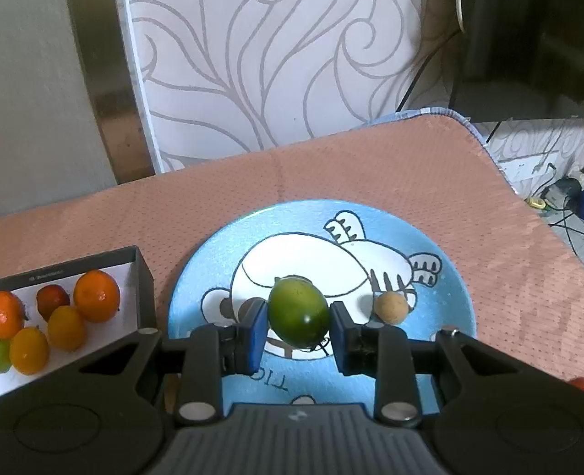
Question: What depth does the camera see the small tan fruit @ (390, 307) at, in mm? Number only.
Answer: 226

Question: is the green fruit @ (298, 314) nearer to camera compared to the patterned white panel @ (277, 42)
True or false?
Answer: true

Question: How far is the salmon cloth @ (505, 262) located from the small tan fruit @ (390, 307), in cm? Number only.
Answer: 14.6

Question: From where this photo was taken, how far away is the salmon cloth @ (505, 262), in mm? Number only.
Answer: 279

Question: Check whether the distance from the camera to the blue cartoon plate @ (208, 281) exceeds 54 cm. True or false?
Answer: false

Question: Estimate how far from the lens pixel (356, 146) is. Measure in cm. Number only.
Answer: 41.4

